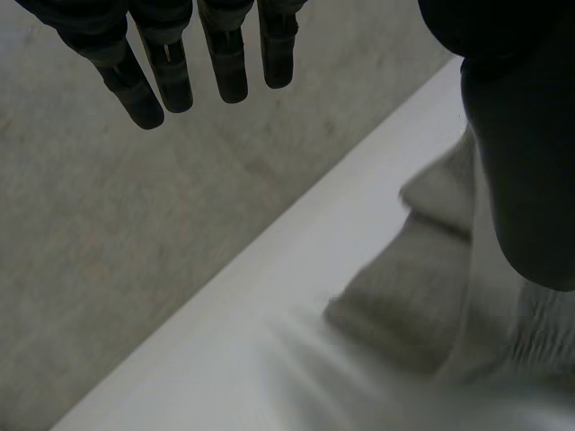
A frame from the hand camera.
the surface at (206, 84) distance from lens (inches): 25.6
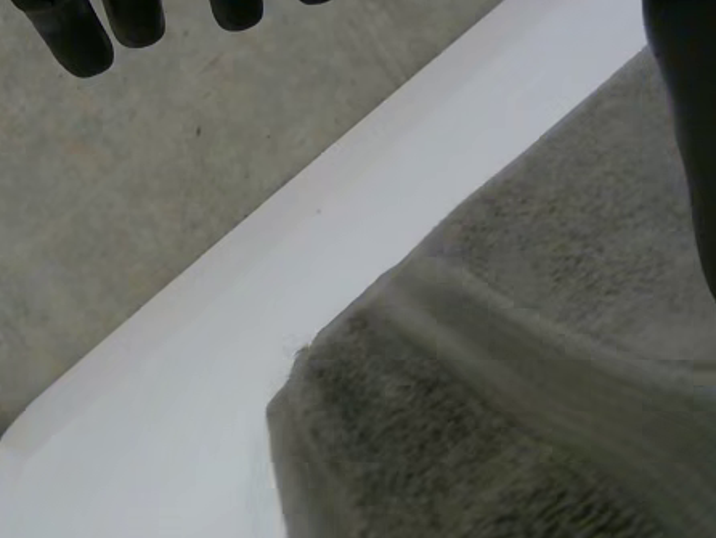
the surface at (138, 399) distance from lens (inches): 17.5
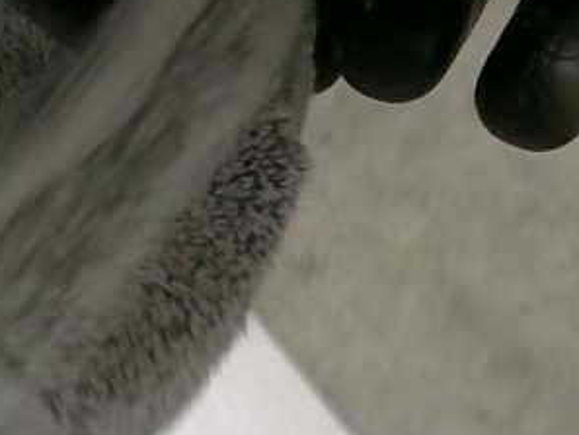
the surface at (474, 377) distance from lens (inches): 27.2
